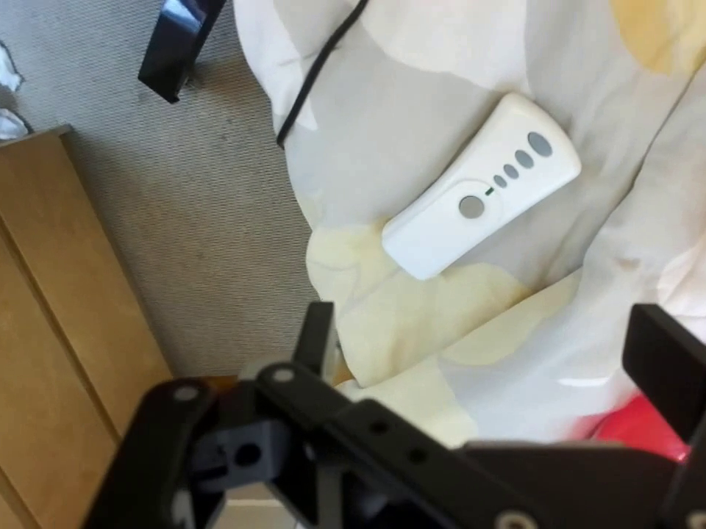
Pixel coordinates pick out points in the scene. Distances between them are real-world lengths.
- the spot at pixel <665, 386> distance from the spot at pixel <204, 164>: 1109 millimeters
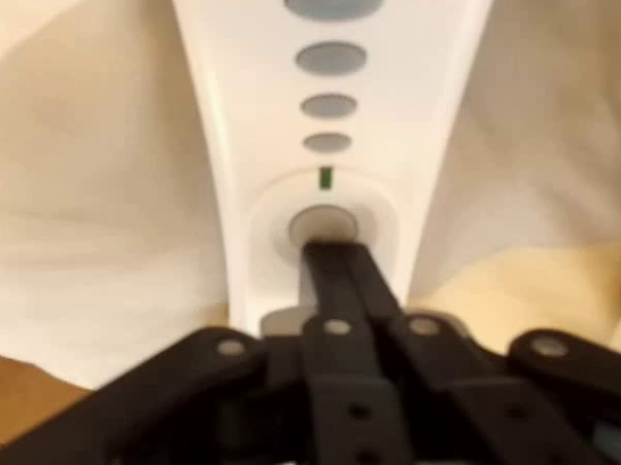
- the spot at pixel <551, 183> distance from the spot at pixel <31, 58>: 110 millimeters
